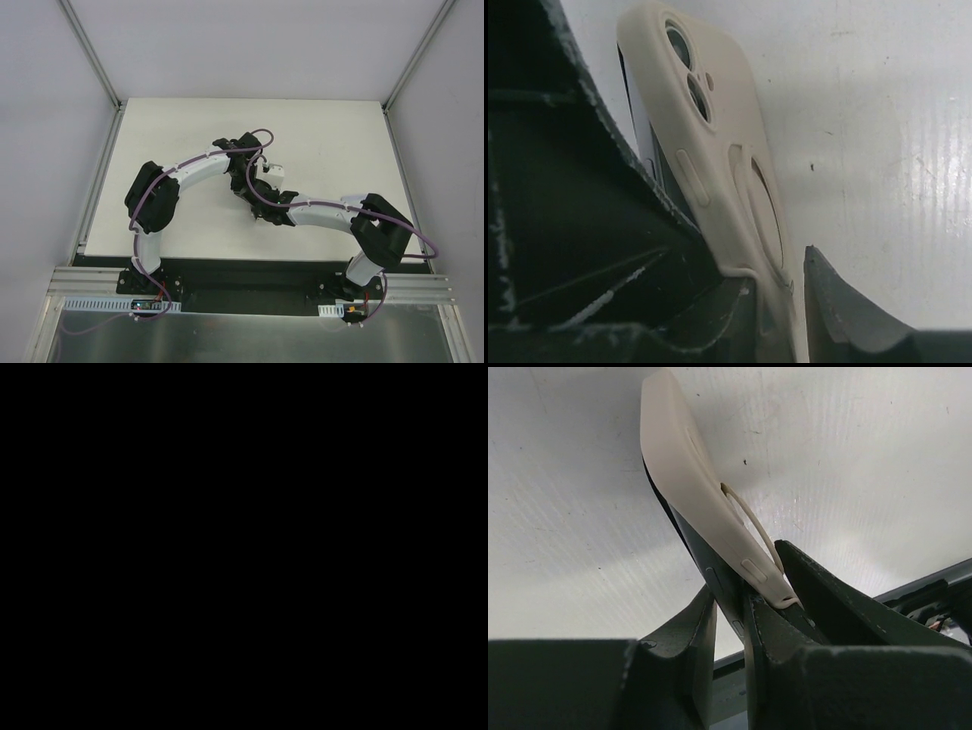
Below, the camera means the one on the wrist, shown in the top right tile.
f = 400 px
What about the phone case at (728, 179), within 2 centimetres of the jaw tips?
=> no
